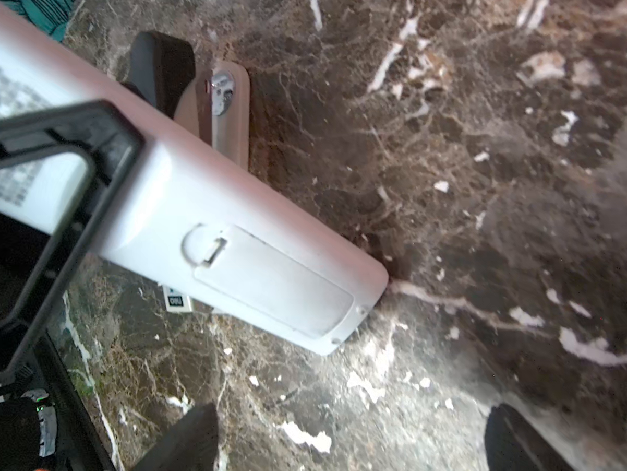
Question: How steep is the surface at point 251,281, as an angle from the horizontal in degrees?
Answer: 53°

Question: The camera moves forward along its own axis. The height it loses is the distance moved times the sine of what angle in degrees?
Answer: 54°

